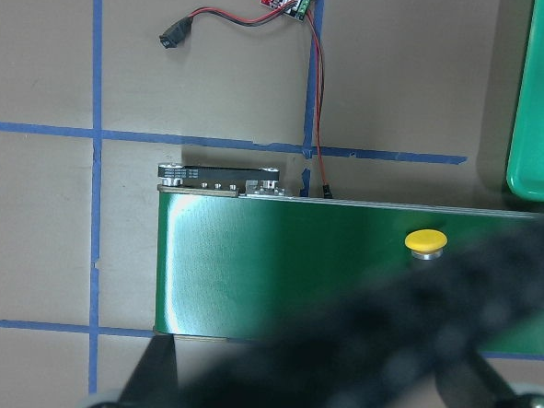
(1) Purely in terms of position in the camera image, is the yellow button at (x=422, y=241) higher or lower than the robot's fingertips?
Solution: The yellow button at (x=422, y=241) is higher in the camera image.
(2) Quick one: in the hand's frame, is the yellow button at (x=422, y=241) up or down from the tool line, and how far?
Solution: It's 0.024 meters down in the gripper's frame.
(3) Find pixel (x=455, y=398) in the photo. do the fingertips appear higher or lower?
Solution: In the photo, the fingertips appear higher than pixel (x=455, y=398).
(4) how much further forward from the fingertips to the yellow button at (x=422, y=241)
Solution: 0.260 meters ahead.
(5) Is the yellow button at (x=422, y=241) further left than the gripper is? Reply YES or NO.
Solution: NO
